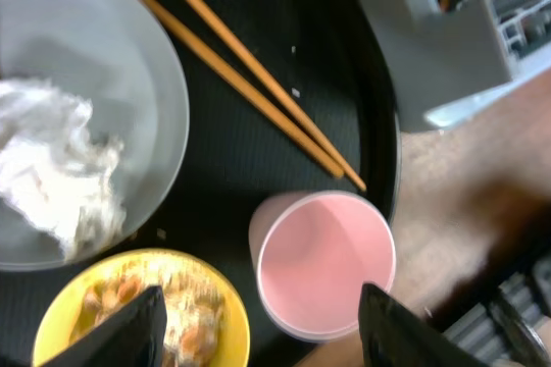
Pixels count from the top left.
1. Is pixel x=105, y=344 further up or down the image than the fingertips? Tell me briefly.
In the image, pixel x=105, y=344 appears further down.
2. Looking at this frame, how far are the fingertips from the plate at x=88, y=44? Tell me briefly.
Around 20.2 cm, I'd say.
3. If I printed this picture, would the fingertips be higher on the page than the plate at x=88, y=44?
No.
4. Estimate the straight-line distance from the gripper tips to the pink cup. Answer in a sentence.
The fingertips are 14.7 cm from the pink cup.
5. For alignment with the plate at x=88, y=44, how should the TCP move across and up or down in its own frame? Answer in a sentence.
Shift 11.2 cm left and 6.0 cm up.
